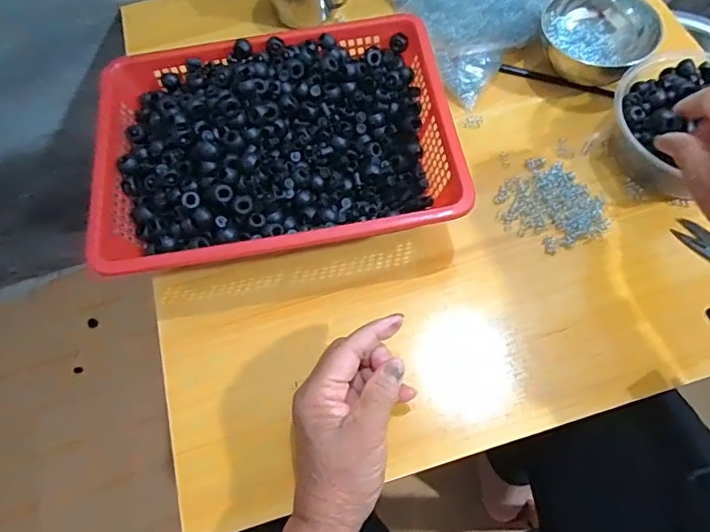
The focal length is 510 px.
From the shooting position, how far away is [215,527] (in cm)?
36.7

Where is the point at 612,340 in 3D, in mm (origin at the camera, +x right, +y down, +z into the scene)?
(211, 61, 410)

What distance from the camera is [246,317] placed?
1.432 ft

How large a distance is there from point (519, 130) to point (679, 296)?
0.225m

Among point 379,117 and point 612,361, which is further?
point 379,117

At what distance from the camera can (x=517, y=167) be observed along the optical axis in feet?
1.574

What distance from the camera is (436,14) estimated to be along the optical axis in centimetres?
54.8

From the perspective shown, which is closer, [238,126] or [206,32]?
[238,126]

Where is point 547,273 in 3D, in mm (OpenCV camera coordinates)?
(168, 6, 436)

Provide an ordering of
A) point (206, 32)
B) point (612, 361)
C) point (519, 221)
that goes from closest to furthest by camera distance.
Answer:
point (612, 361) < point (519, 221) < point (206, 32)

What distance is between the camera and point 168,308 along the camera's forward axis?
0.441 meters

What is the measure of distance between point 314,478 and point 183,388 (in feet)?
0.480

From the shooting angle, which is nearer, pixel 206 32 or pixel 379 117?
pixel 379 117

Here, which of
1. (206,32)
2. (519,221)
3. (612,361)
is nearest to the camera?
(612,361)

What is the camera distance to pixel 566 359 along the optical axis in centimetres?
41.4

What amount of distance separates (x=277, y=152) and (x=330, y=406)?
22.4 centimetres

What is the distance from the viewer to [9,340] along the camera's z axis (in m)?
0.942

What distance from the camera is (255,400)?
0.404 metres

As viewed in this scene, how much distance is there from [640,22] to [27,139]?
793 millimetres

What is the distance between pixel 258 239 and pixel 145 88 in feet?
0.692

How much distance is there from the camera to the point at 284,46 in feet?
1.541

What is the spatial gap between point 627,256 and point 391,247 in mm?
253

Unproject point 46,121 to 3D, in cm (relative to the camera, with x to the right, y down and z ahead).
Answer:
(-44.0, -20.8, 73.1)
